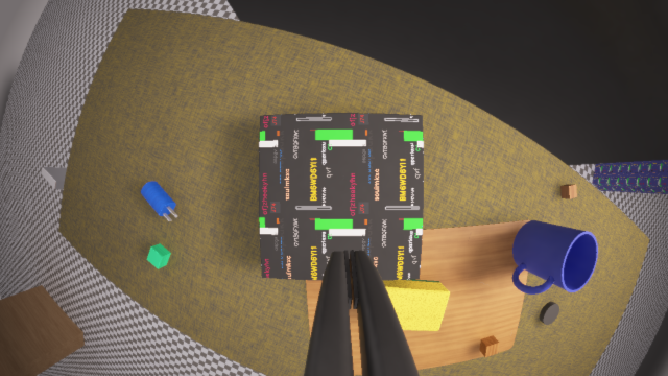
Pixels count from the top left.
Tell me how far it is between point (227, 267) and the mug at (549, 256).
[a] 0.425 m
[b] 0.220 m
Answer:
[a]
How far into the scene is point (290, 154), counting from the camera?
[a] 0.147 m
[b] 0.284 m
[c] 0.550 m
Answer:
[b]
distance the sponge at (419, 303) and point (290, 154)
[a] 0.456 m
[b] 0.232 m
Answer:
[b]
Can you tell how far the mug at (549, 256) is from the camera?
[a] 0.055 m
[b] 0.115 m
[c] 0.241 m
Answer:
[c]
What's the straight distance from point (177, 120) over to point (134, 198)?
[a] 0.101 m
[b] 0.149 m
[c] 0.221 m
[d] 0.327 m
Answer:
[b]
